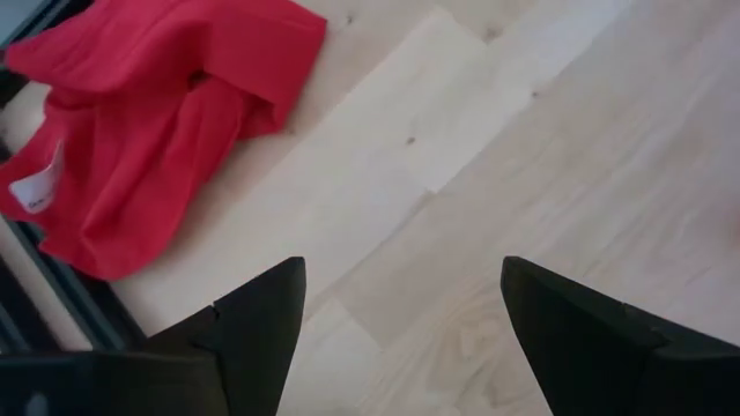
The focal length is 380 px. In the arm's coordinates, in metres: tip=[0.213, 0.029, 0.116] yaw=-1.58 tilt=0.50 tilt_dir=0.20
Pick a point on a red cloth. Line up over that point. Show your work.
Red cloth: pixel (176, 74)
Spot straight below the gripper: (413, 270)
Gap right in the image ≈ -0.150 m
Gap up in the image ≈ 0.126 m
Image right, in the arm's axes = (cos(yaw), sin(yaw)) = (cos(-1.58), sin(-1.58)) = (-0.009, -1.000)
Image up, in the arm's axes = (-sin(yaw), cos(yaw)) = (1.000, -0.009)
Move = gap right × image right + gap up × image up = -0.150 × (-0.009, -1.000) + 0.126 × (1.000, -0.009) = (0.127, 0.149) m
New position = tip + move = (0.213, 0.029) + (0.127, 0.149) = (0.340, 0.178) m
Length of the move = √(0.127² + 0.149²) = 0.196 m
Lined up before the move (within 0.02 m)? 0.196 ≥ 0.02, so no
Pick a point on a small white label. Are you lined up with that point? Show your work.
Small white label: pixel (31, 190)
Spot straight below the gripper: (413, 270)
Gap right in the image ≈ -0.247 m
Gap up in the image ≈ 0.052 m
Image right, in the arm's axes = (cos(yaw), sin(yaw)) = (cos(-1.58), sin(-1.58)) = (-0.009, -1.000)
Image up, in the arm's axes = (-sin(yaw), cos(yaw)) = (1.000, -0.009)
Move = gap right × image right + gap up × image up = -0.247 × (-0.009, -1.000) + 0.052 × (1.000, -0.009) = (0.054, 0.247) m
New position = tip + move = (0.213, 0.029) + (0.054, 0.247) = (0.267, 0.276) m
Length of the move = √(0.054² + 0.247²) = 0.253 m
Lined up (within 0.02 m)? 0.253 ≥ 0.02, so no
